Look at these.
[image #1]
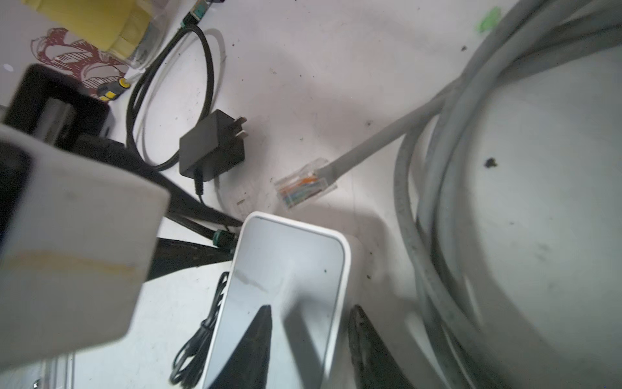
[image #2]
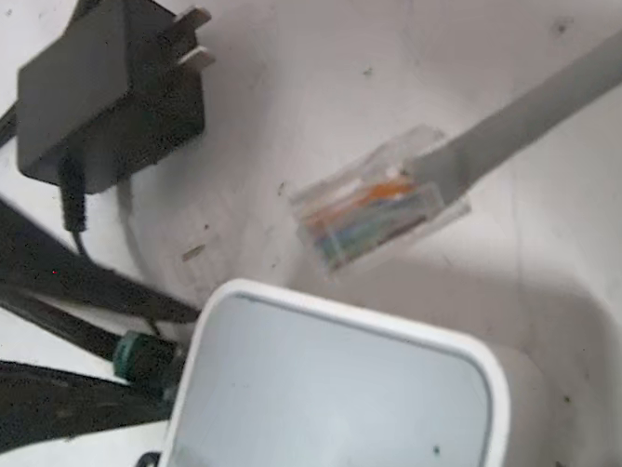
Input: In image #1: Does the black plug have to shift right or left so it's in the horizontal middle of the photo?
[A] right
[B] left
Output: A
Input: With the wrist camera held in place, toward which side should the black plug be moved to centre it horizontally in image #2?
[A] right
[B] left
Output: A
